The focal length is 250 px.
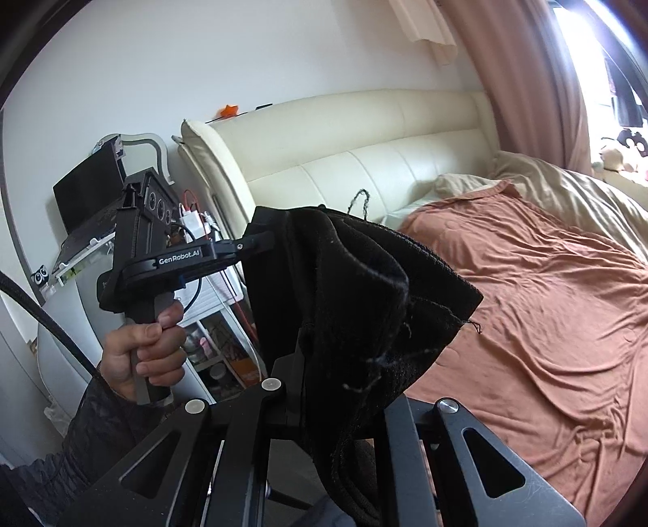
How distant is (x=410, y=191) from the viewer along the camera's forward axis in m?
1.082

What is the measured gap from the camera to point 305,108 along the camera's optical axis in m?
0.919

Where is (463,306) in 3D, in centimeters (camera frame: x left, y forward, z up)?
(-4.7, 7.5, -1.0)

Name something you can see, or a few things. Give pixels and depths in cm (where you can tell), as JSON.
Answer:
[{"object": "cream padded headboard", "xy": [365, 162], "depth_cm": 101.1}, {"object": "dark patterned sleeve", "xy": [93, 438]}, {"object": "black garment", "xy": [357, 308]}]

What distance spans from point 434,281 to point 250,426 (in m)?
0.071

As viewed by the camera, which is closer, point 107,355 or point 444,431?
point 444,431

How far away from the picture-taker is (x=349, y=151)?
99.9 centimetres

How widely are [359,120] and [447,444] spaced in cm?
120.3

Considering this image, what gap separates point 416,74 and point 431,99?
0.176m

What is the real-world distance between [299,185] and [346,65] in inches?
28.79

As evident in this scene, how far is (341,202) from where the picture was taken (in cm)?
97.3

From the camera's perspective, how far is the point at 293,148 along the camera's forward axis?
3.045ft

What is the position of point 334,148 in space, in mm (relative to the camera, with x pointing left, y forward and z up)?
(-58, 975, 531)

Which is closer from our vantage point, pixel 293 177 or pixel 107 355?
pixel 107 355

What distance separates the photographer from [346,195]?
0.980 meters

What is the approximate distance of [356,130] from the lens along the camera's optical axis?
98.9cm

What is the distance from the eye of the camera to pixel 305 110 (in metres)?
0.920

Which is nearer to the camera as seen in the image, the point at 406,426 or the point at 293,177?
the point at 406,426
